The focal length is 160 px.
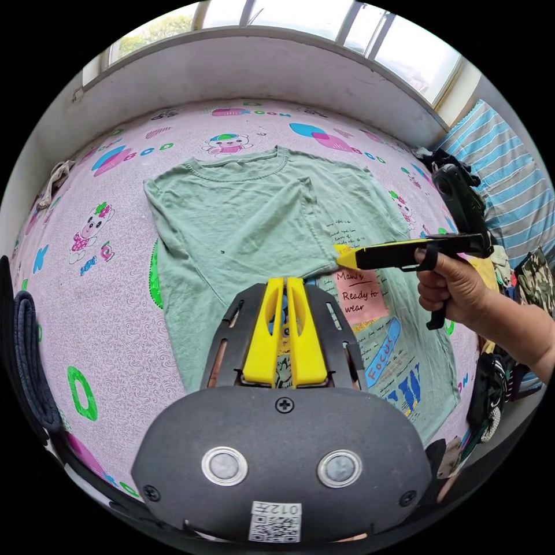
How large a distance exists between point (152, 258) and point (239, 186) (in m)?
0.190

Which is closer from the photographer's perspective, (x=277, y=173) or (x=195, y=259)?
(x=195, y=259)

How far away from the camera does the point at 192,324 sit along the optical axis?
176 mm

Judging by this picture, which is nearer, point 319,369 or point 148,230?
point 319,369

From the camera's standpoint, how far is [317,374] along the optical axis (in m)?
0.061

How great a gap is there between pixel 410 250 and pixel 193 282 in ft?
0.882

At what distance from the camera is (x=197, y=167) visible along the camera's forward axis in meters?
0.256

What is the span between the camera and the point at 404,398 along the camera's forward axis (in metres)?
0.184

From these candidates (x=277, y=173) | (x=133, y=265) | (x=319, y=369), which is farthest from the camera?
(x=277, y=173)

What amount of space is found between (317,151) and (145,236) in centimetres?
46.9

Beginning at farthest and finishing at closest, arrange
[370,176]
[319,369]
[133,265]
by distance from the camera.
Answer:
1. [370,176]
2. [133,265]
3. [319,369]

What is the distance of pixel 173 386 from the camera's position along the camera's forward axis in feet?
0.480

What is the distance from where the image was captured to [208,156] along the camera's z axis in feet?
0.944

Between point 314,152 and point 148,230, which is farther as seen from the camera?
point 314,152

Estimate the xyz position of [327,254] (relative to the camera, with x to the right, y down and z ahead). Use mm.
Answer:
(74, -41, 240)

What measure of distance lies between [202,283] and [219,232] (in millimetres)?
81

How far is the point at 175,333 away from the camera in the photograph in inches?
6.61

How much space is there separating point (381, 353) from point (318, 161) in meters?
0.441

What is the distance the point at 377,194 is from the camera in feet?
1.015

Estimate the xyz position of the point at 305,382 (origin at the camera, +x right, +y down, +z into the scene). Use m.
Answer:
(0.011, 0.042, 0.060)

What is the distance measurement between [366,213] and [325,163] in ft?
0.573

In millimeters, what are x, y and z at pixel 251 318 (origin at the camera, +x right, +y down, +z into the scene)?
(-15, 20, 88)

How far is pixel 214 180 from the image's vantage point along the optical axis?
25.8 centimetres
